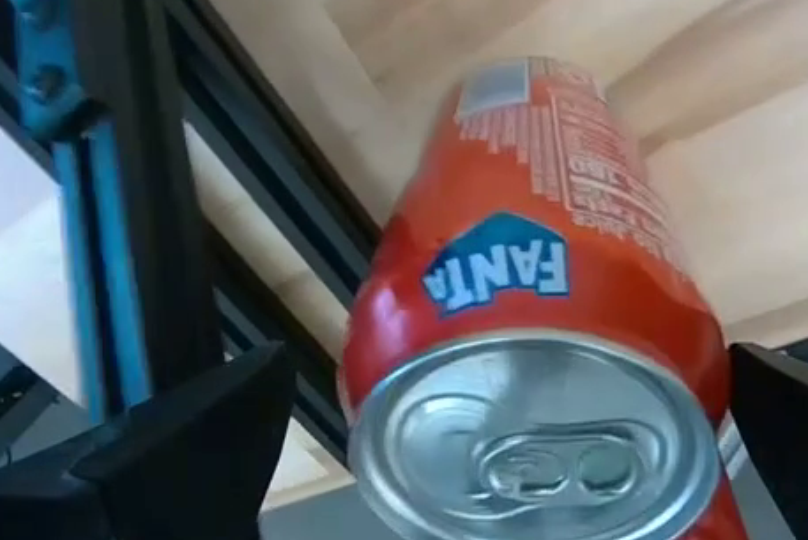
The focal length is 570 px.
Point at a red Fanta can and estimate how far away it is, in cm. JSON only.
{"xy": [536, 349], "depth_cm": 7.8}
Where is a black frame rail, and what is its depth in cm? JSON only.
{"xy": [156, 208], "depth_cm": 12.5}
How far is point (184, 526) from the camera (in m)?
0.072
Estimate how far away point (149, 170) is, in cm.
12.8
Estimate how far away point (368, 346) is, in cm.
9.0
